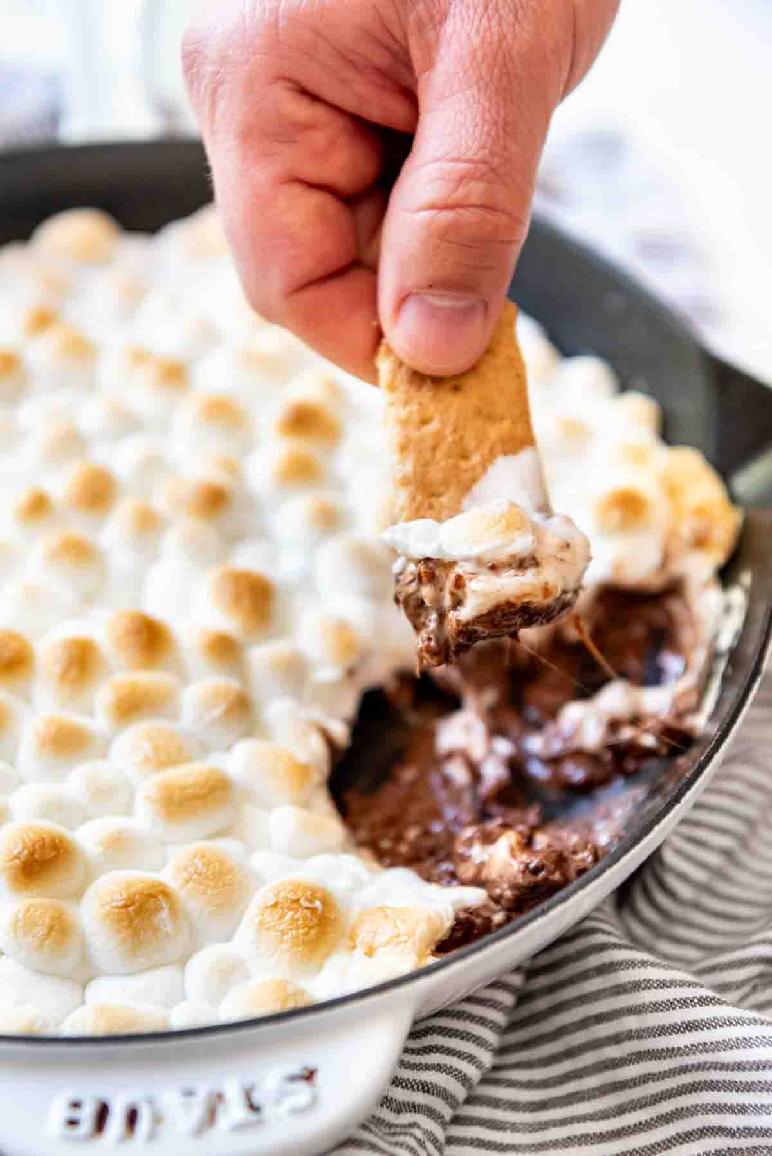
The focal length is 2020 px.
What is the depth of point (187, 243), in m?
0.556
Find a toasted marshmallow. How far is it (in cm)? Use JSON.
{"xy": [133, 922], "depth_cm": 38.3}
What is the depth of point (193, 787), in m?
0.410
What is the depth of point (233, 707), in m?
0.433
